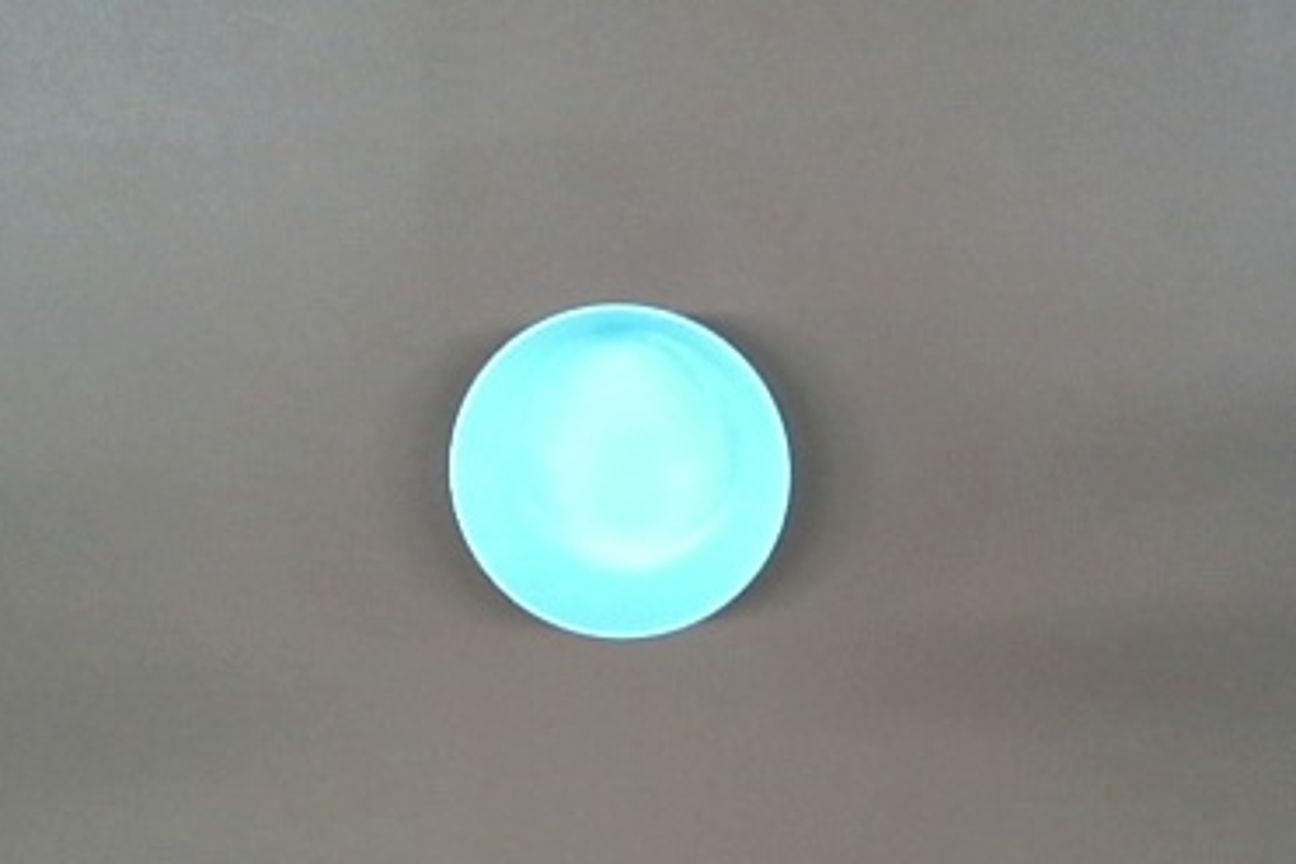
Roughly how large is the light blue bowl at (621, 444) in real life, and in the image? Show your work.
Real span ~ 12.3 cm
Opposite edges: (451, 470), (789, 470)
Span in the image = 789 - 451 = 338 px
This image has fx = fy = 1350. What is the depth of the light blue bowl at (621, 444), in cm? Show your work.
Distance = focal length * real span / span in the image = 1350 * 12.3 / 338 = 49.1 cm
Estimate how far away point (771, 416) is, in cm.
47.6
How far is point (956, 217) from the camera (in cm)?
49.0
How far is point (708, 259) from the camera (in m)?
0.496
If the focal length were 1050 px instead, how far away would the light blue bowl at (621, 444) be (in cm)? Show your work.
Distance = focal length * real span / span in the image = 1050 * 12.3 / 338 = 38.2 cm
